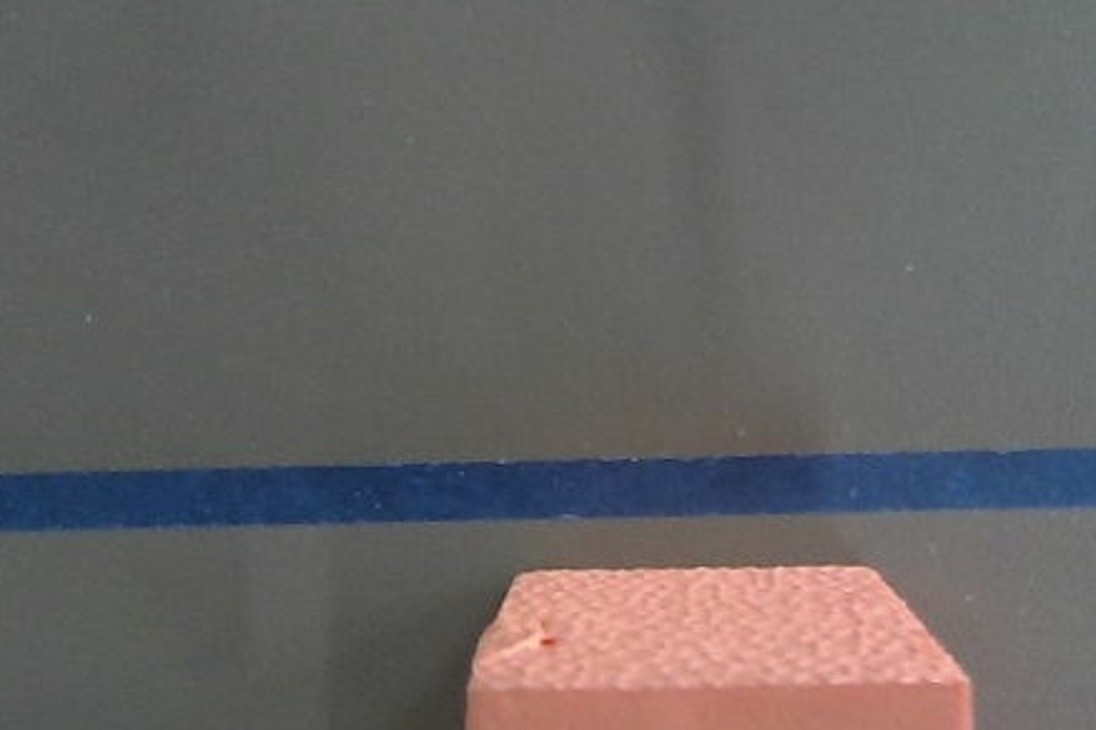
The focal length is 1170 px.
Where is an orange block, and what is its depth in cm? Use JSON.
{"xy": [688, 721], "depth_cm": 13.8}
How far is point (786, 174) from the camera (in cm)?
19.9
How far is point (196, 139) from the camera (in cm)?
20.1
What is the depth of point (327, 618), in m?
0.196
